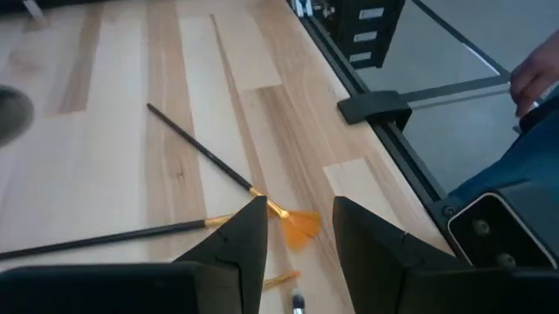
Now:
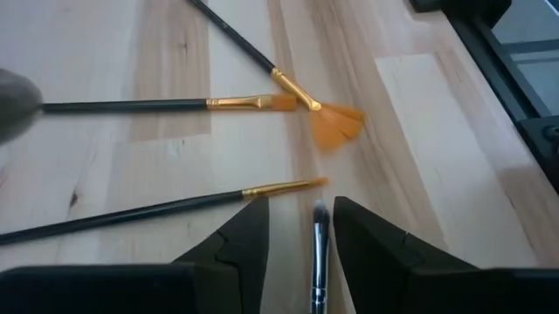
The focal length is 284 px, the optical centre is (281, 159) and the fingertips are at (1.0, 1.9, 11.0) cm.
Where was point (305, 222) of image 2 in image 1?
[287, 308]
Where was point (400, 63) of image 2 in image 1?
[341, 168]
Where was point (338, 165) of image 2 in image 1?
[306, 259]
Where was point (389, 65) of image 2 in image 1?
[333, 171]
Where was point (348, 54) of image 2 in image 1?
[303, 166]
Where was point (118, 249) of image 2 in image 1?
out of view
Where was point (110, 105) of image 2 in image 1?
[131, 233]
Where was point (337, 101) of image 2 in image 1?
[300, 207]
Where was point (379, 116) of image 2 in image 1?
[331, 215]
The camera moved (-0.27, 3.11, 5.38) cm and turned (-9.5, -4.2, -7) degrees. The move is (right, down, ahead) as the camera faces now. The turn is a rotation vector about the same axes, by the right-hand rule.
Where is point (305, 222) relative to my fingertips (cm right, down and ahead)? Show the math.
In image 1: (287, 308)
Lens distortion: small, but the point shifts too little to triangulate reliably
Estimated depth: about 11.1 cm
Right of the camera = (x - centre x) * depth / focal length = (305 - 281) * 11.1 / 284 = 0.9 cm
Down from the camera = (y - centre y) * depth / focal length = (222 - 159) * 11.1 / 284 = 2.5 cm
From the fingertips = (right, down, depth) - fingertips = (0.9, 2.5, 11.1) - (1.0, 1.9, 11.0) = (-0.1, 0.6, 0.1) cm
Between the fingers? yes
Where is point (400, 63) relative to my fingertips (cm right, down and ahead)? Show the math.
In image 1: (341, 168)
Lens distortion: small
With the camera's turn undone = (341, 168) rotated by (9.5, 4.2, 7) degrees = (365, 129)
Disparity in y = 129 - 63 = 66 px
Pixels from centre = 129 - 159 = -30 px
Depth = (focal length * move down - pixels from centre * move ahead) / disparity = (284 * 3.11 - (-30) * 5.38) / 66 = (883.24 - (-161.4)) / 66 = 1044.64 / 66 = 15.8 cm
Right of the camera = (x - centre x) * depth / focal length = (400 - 281) * 15.8 / 284 = 6.6 cm
Down from the camera = (y - centre y) * depth / focal length = (63 - 159) * 15.8 / 284 = -5.3 cm
From the fingertips = (right, down, depth) - fingertips = (6.6, -5.3, 15.8) - (1.0, 1.9, 11.0) = (5.6, -7.2, 4.8) cm
Between the fingers? no
